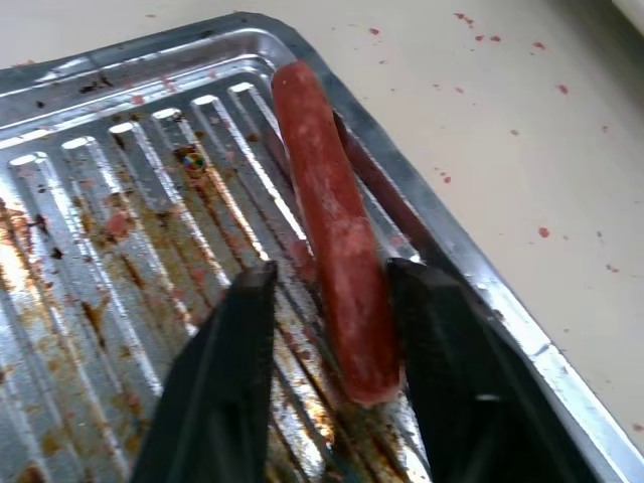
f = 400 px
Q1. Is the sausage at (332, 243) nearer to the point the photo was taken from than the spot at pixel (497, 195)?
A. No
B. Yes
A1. B. Yes

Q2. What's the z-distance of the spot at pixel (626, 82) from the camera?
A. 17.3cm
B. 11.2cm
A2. A. 17.3cm

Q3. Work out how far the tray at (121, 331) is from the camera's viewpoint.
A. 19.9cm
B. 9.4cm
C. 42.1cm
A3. B. 9.4cm

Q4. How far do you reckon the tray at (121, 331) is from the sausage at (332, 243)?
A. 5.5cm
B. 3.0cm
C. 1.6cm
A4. A. 5.5cm

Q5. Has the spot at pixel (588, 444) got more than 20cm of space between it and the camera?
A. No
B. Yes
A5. A. No

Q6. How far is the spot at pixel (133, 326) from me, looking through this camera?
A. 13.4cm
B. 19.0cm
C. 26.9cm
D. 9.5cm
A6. D. 9.5cm

